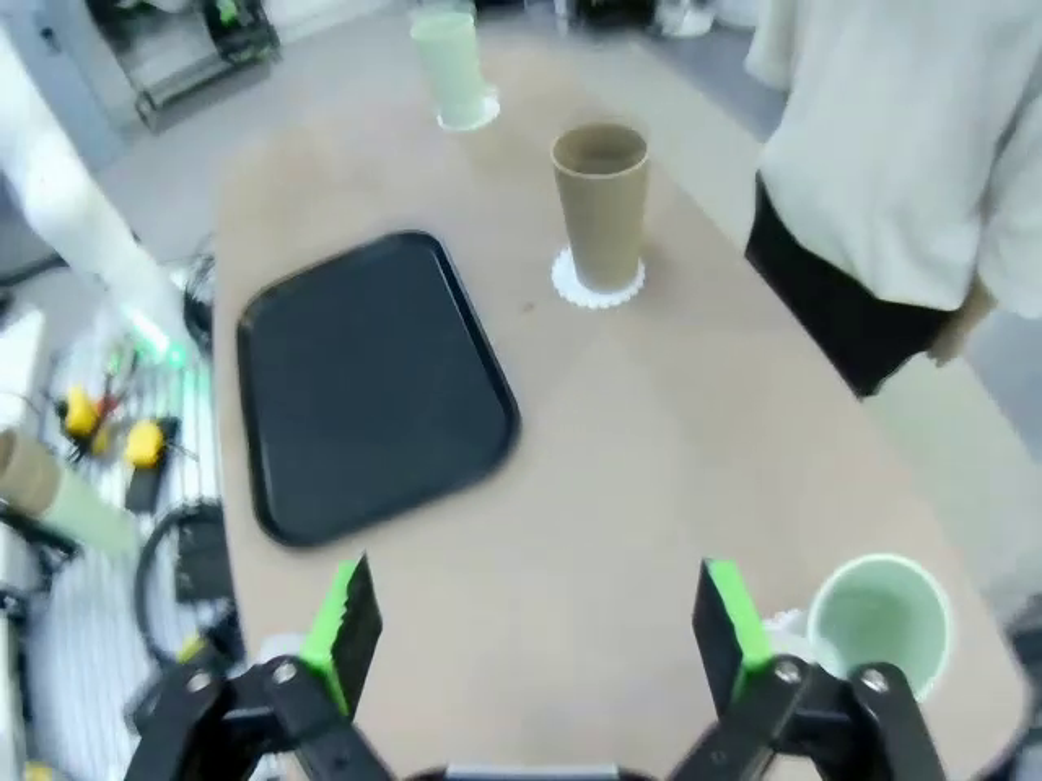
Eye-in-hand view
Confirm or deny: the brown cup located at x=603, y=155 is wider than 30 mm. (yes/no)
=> yes
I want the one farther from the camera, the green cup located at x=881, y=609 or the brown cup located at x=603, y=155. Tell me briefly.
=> My answer is the brown cup.
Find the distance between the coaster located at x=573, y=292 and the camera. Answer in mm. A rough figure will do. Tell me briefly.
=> 594 mm or so.
